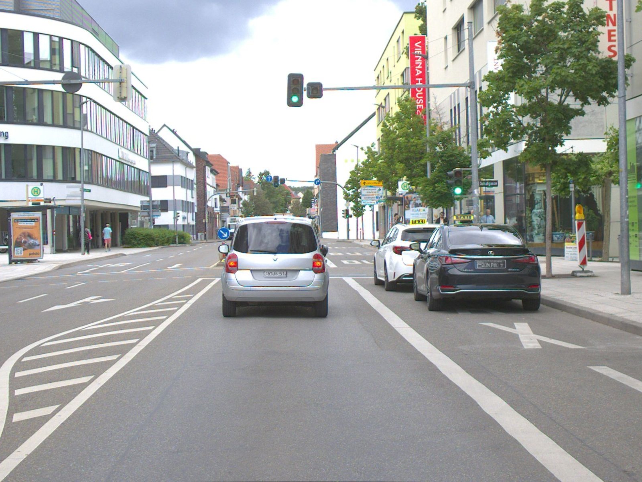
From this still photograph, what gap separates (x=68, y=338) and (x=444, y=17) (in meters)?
62.9

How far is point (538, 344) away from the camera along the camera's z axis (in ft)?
55.0

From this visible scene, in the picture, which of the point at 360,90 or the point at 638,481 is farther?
the point at 360,90

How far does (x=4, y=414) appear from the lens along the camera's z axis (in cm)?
1031

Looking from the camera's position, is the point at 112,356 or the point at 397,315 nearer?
the point at 112,356

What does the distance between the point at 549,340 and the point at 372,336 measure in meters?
2.22

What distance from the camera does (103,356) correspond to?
14788mm

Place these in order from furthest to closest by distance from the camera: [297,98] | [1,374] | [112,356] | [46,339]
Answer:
[297,98], [46,339], [112,356], [1,374]

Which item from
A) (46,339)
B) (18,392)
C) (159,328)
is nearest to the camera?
(18,392)

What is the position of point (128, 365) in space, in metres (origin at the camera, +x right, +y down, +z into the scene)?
(-1.95, 1.25, 13.91)

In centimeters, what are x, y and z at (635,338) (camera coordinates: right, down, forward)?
(404, 124, 1774)

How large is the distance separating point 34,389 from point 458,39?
62.6 m

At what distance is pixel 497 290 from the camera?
21999 mm

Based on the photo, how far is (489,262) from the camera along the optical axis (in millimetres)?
21831

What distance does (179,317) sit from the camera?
68.1ft

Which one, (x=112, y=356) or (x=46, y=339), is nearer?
(x=112, y=356)

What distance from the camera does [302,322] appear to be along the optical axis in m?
20.0

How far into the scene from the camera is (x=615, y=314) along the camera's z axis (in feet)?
66.4

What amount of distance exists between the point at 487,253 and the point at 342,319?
2.68 metres

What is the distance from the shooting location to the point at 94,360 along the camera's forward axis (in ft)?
46.7

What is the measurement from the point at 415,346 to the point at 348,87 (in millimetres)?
27458

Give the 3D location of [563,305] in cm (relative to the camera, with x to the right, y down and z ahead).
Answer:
(415, 110, 2358)

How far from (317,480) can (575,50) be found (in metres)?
24.1
